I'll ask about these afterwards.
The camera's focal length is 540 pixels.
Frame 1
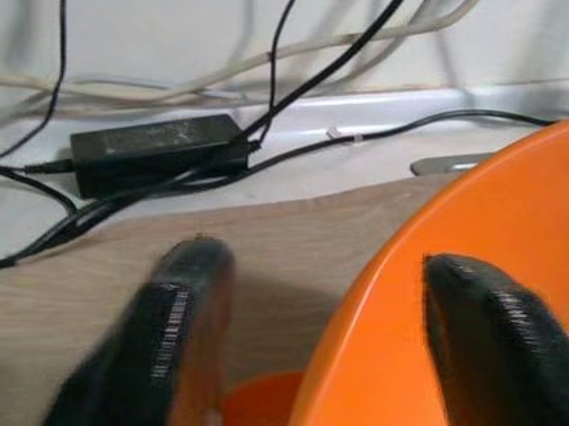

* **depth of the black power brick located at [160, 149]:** 16.3 inches
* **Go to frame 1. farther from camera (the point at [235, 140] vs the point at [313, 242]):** The point at [235, 140]
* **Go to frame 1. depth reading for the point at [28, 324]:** 11.2 inches
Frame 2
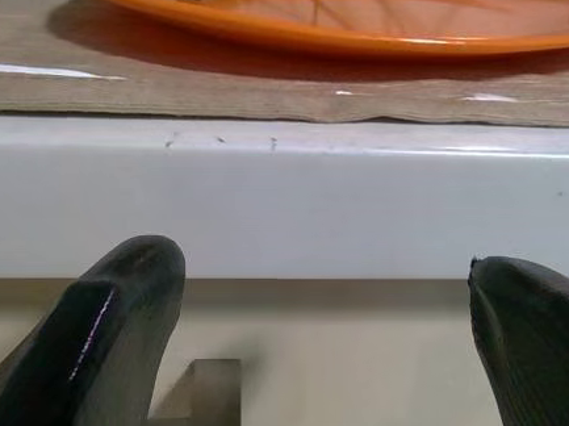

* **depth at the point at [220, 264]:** 5.1 inches
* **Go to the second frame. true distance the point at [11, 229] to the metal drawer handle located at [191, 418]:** 3.2 inches
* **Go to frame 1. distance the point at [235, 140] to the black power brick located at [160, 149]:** 2.3 inches
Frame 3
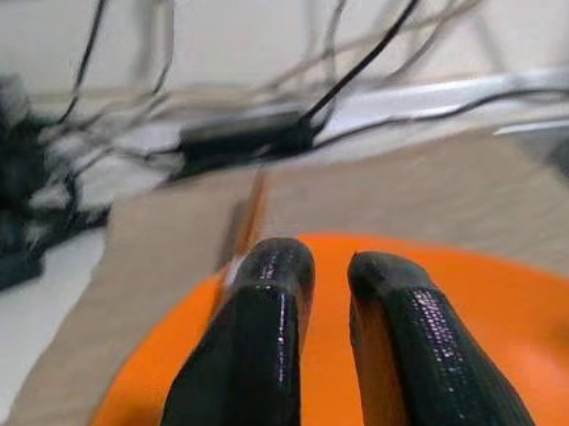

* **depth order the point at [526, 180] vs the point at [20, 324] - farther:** The point at [526, 180]
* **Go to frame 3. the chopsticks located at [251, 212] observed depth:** 14.5 inches
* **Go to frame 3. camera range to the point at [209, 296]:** 11.2 inches
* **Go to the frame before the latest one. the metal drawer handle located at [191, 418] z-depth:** 6.5 inches
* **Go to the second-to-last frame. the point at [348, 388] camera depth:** 7.1 inches
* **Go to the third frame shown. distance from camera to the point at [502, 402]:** 2.4 inches
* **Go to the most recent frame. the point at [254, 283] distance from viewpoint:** 3.1 inches
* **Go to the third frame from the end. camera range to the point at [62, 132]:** 16.9 inches
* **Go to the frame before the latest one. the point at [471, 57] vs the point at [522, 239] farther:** The point at [471, 57]
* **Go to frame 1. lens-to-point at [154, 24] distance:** 16.5 inches
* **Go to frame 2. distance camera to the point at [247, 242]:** 5.0 inches
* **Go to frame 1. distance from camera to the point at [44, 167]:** 16.2 inches
